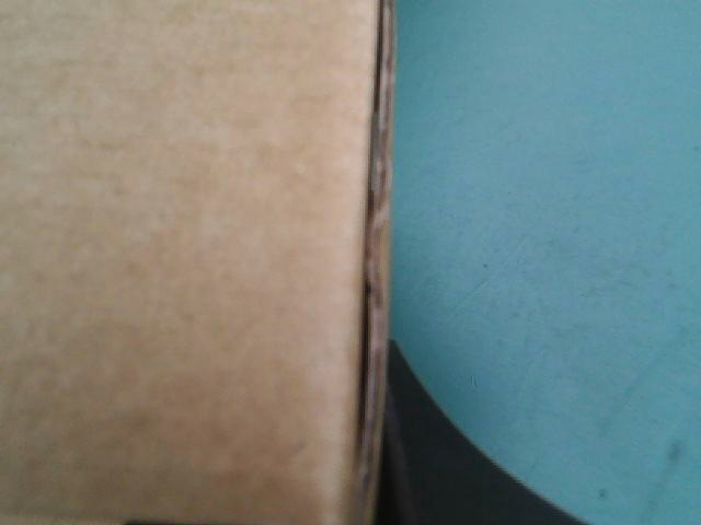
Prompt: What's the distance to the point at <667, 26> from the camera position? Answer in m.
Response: 0.286m

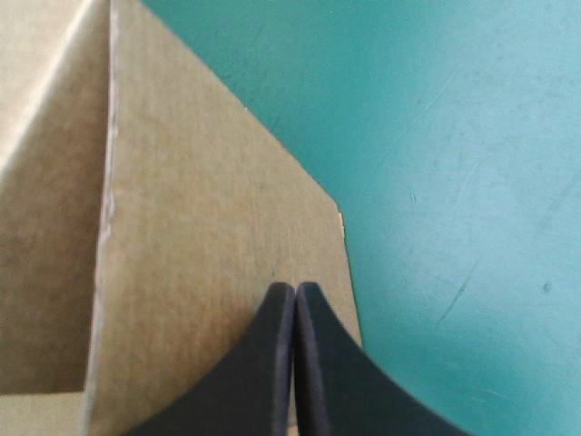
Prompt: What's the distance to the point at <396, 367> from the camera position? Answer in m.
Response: 0.226m

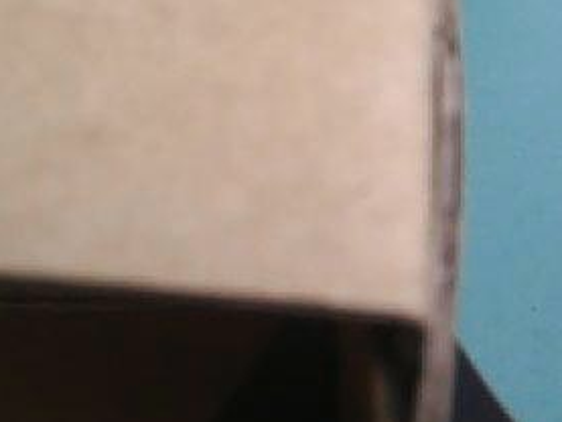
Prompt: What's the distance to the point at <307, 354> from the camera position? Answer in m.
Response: 0.104m

